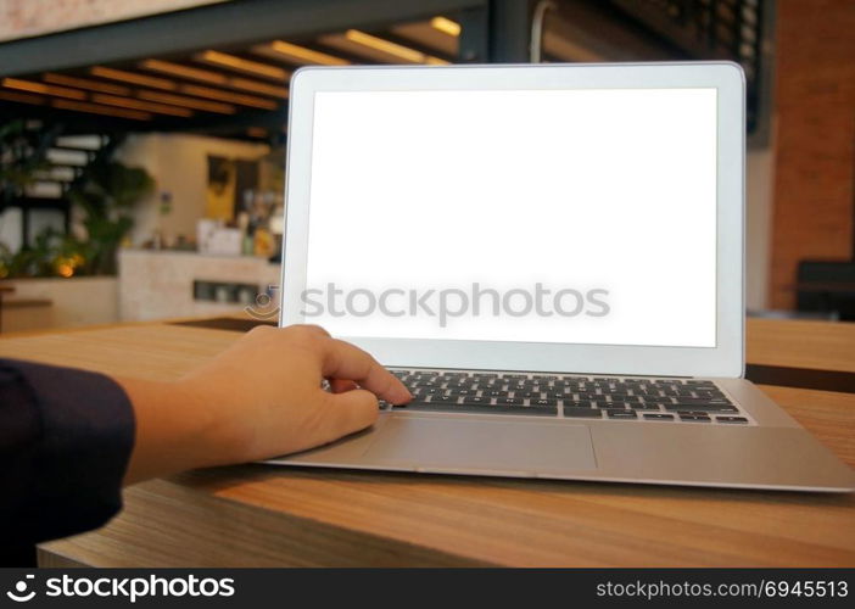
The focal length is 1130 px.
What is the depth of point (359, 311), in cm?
79.3
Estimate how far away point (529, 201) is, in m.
0.78
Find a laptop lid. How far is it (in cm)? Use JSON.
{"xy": [523, 216], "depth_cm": 77.9}
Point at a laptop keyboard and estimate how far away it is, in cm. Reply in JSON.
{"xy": [566, 395], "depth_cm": 68.9}
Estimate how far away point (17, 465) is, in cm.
48.6
